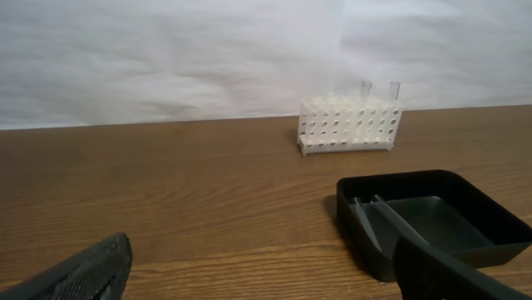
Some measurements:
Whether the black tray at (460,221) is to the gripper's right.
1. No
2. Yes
2
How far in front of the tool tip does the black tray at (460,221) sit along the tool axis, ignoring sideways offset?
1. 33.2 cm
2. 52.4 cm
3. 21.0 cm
3
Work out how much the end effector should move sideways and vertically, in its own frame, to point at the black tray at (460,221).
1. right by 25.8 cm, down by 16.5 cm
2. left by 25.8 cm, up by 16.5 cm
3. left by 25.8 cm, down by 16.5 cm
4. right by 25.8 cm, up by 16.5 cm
1
